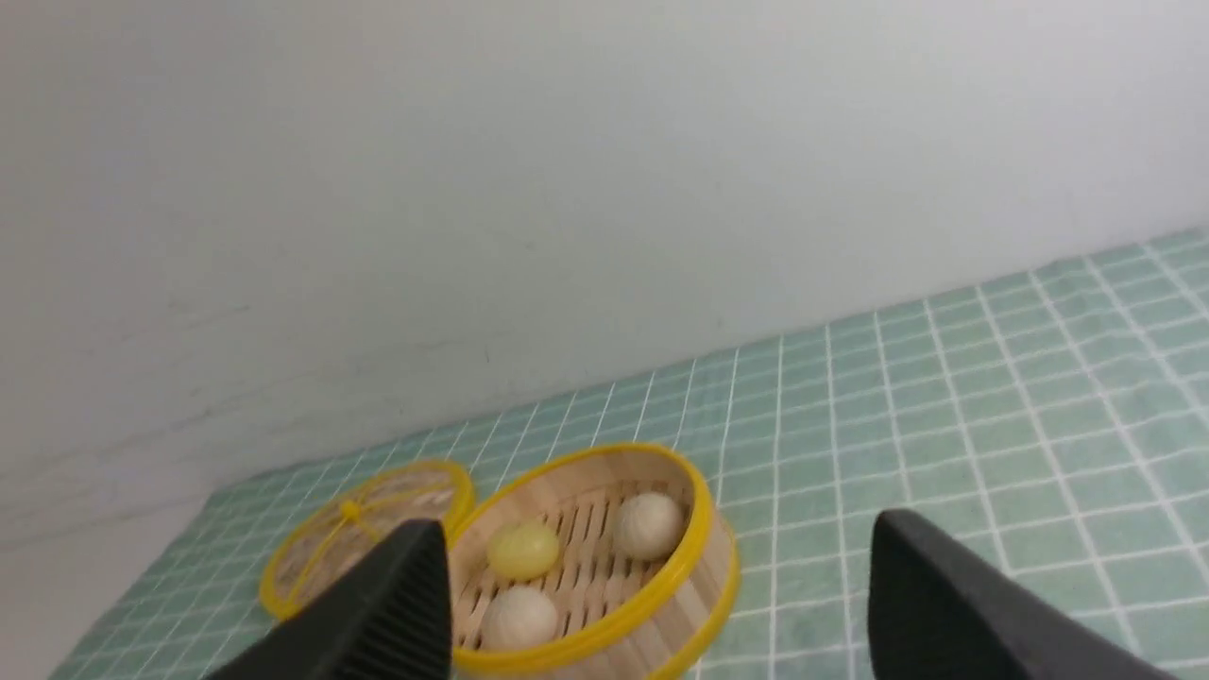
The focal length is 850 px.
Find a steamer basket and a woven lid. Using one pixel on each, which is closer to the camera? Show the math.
Steamer basket: at (644, 610), depth ≈ 52.2 cm
Woven lid: at (426, 489), depth ≈ 85.4 cm
Compare the depths: 52.2 < 85.4
Closer: steamer basket
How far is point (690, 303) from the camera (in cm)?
90.0
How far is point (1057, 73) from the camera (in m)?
0.721
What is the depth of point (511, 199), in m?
0.880
